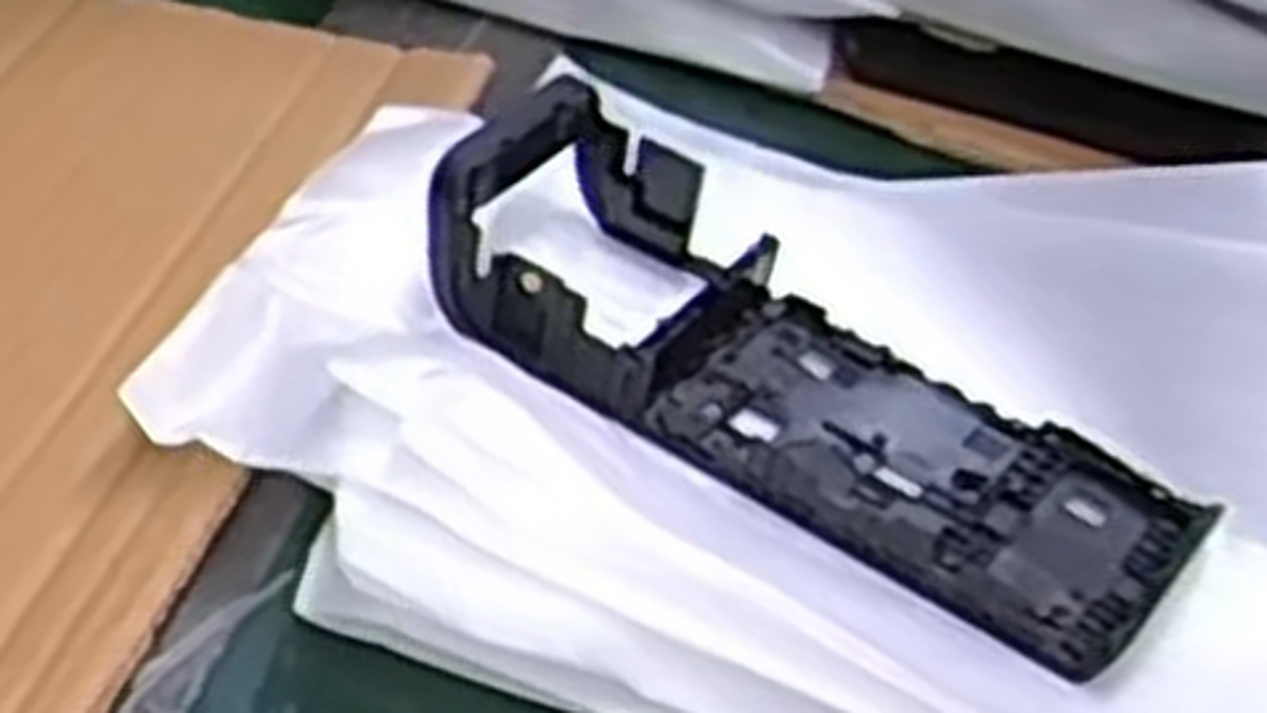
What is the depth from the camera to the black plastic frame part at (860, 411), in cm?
57.0
